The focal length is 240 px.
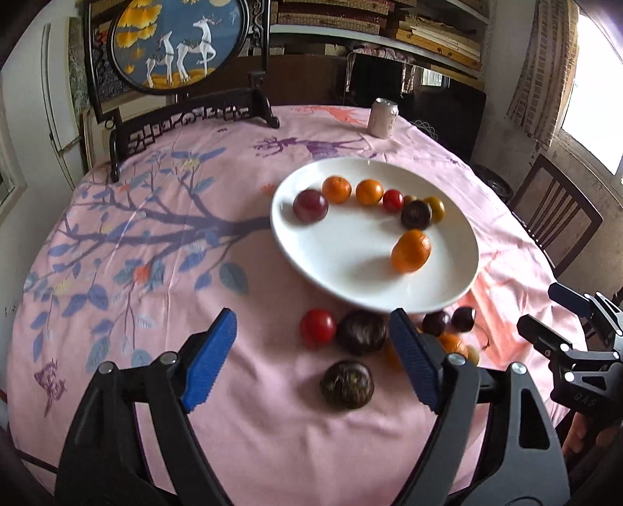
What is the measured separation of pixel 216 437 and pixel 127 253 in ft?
0.77

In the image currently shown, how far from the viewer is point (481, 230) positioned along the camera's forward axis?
0.31m

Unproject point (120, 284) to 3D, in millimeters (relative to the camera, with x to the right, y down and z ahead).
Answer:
(-216, 43, 205)

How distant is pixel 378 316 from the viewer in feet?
0.64

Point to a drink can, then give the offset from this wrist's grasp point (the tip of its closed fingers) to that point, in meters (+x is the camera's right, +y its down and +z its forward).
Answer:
[384,118], offset (0.168, -0.332, 0.347)

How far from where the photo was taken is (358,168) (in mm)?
346

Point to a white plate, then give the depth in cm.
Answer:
[351,280], 23.2 cm

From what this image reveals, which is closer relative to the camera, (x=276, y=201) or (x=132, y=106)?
(x=276, y=201)

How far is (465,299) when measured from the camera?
23.1 cm

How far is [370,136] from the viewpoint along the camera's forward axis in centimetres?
51.3

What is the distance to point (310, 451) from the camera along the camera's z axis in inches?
5.11

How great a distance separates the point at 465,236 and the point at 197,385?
319mm

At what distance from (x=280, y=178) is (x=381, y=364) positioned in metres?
0.28

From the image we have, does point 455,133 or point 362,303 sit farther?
point 455,133

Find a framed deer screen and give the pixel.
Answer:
(179, 43)

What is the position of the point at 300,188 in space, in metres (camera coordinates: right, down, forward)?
(-0.015, -0.076, 0.305)

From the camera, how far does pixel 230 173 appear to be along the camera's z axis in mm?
349

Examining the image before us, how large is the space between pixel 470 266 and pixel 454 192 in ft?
0.69

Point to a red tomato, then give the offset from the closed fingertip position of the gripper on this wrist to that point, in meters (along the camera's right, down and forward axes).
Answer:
[317, 327], offset (0.005, 0.028, 0.049)

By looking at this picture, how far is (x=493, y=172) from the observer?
121.2 centimetres

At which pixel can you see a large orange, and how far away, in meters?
(411, 251), 0.216 meters
